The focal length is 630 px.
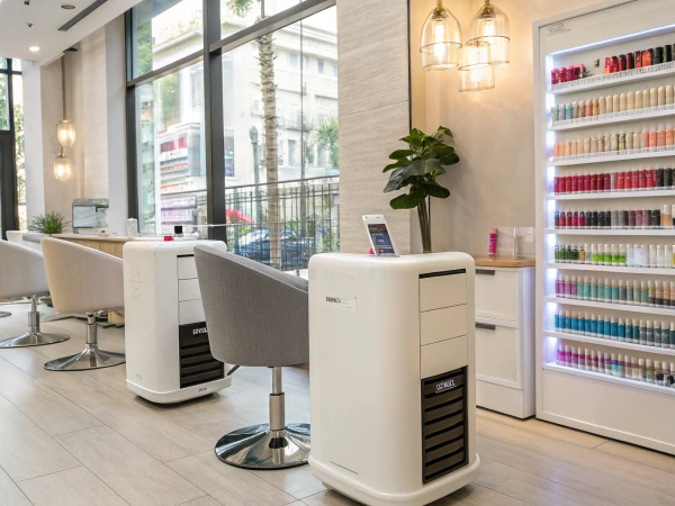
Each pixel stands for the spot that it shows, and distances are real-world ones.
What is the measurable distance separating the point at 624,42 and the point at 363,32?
5.65 feet

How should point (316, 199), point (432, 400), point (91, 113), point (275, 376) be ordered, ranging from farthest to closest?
point (91, 113), point (316, 199), point (275, 376), point (432, 400)

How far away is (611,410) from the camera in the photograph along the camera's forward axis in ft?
9.50

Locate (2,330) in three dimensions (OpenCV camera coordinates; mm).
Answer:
(-3251, 749, 6080)

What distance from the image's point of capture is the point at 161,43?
23.9ft

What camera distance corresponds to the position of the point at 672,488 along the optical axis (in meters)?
2.36

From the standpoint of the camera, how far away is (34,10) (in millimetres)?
6576

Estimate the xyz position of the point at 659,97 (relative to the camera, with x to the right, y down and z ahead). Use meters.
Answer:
(1.42, -0.69, 2.76)

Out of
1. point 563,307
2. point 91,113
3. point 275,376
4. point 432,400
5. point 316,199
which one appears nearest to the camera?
point 432,400

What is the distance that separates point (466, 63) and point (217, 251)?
1.82 m

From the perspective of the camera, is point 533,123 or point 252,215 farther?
point 252,215

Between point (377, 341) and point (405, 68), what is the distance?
2.28 metres

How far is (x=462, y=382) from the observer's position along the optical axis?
7.49 ft

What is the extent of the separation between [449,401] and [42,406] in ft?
8.06

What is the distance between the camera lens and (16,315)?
706 cm

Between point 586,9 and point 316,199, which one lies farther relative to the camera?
point 316,199

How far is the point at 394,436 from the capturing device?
2.06 m

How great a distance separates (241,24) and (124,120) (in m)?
2.83

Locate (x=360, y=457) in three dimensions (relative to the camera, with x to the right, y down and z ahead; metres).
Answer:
(0.08, 0.70, 2.16)

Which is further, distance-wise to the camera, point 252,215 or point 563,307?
point 252,215

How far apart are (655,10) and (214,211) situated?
4.21 m

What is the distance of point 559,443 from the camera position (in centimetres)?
286

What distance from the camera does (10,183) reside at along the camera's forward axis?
952 cm
